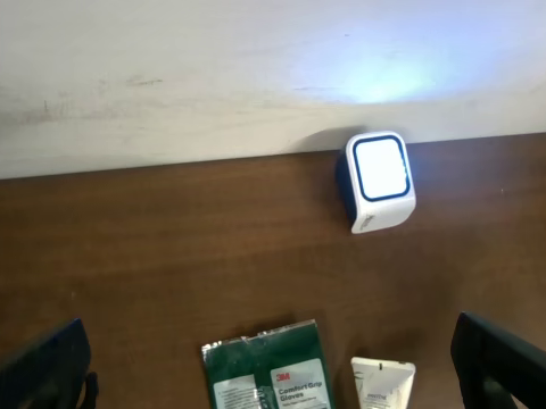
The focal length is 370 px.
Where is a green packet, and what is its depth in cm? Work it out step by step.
Location: (267, 367)
Endpoints: (209, 387), (326, 363)
Size in pixels = √((326 − 209)² + (387 − 363)²) = 119 px
True size ≈ 14.1 cm
Depth = focal length × true size / size in pixels = 370 × 14.1 / 119 = 43.8 cm
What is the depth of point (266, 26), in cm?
34.8
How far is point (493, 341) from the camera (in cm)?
7.8
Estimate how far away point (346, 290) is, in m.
0.505
